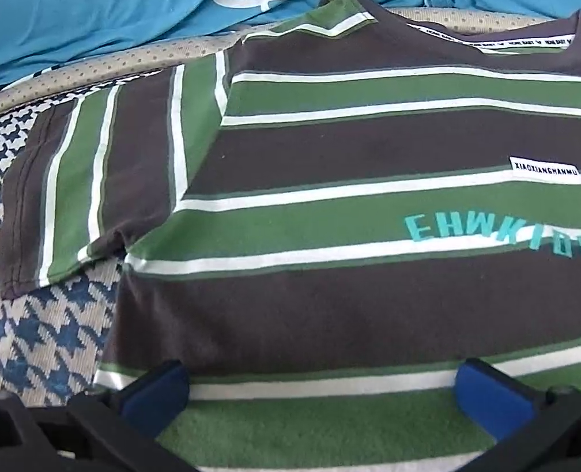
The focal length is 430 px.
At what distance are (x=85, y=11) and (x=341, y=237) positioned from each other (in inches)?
12.02

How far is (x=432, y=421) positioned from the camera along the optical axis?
129 mm

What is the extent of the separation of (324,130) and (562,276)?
0.13 metres

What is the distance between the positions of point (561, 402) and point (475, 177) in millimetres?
123

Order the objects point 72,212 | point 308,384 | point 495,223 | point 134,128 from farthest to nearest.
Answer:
point 134,128 → point 72,212 → point 495,223 → point 308,384

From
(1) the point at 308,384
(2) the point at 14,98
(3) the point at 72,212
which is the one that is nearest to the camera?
(1) the point at 308,384

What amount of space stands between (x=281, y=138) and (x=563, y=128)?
0.15 m

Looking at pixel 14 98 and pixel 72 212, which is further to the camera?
pixel 14 98

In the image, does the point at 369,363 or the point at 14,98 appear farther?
the point at 14,98

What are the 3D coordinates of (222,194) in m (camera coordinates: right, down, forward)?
(-0.031, -0.019, 0.195)

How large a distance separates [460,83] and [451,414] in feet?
0.58

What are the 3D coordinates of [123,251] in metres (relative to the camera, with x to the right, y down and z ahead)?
(-0.080, 0.007, 0.195)

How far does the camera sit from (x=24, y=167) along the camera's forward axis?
8.83 inches

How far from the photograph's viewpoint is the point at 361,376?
14.2 cm

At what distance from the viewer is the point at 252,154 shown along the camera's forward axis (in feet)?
0.68

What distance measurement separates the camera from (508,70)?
225mm

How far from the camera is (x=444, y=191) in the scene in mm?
179

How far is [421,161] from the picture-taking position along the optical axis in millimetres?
191

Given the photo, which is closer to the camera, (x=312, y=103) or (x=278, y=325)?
(x=278, y=325)

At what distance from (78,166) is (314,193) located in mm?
139

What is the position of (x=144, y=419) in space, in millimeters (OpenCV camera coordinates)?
(-42, 50, 107)

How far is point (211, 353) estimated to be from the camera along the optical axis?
0.504 ft

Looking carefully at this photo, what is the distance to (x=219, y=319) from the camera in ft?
0.53
